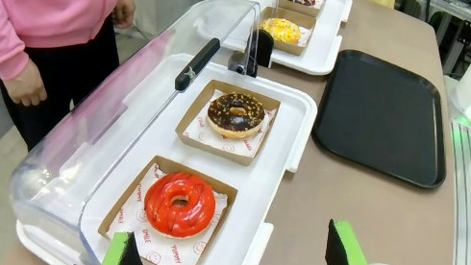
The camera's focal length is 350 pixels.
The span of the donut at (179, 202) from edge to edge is 91mm.
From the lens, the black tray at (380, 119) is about 616mm away.
